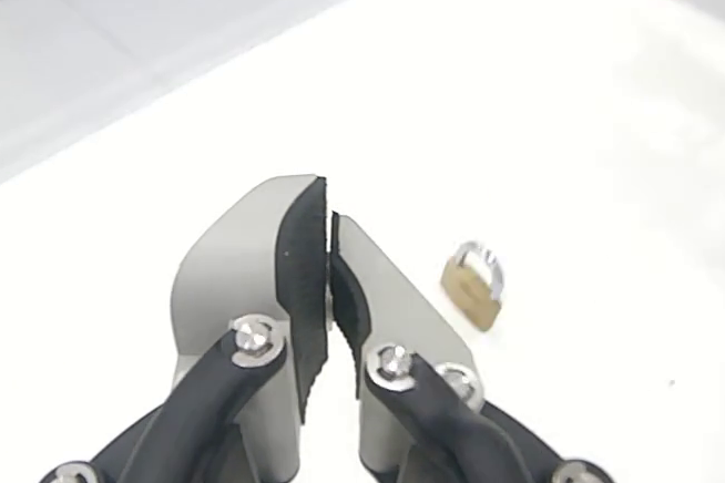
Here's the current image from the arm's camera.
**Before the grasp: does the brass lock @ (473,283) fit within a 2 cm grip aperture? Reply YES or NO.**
NO

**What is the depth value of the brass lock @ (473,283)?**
roughly 333 mm

